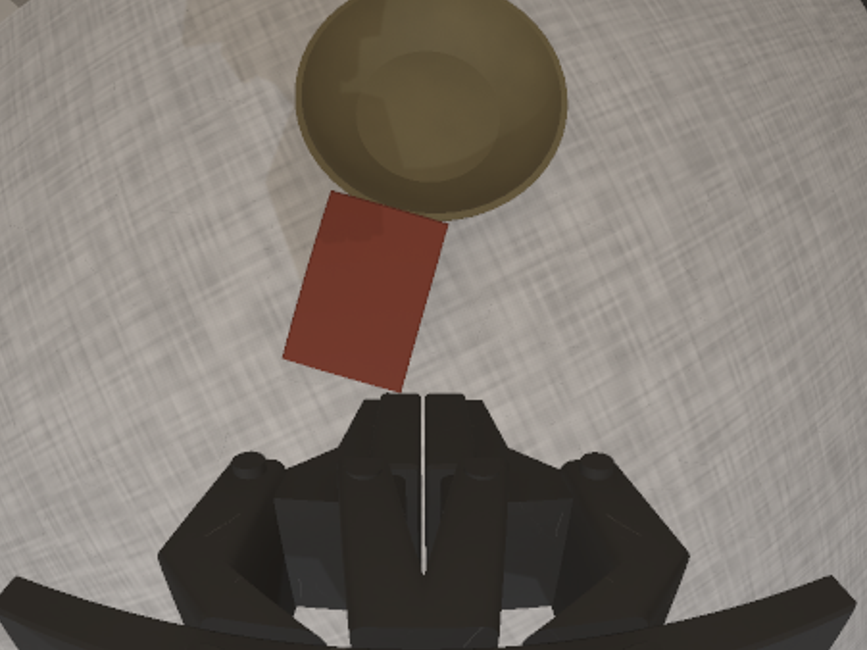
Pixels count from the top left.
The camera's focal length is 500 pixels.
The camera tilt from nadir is 5°.
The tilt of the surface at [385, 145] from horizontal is 0°.
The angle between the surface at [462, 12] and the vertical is 32°.
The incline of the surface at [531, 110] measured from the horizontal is 51°.
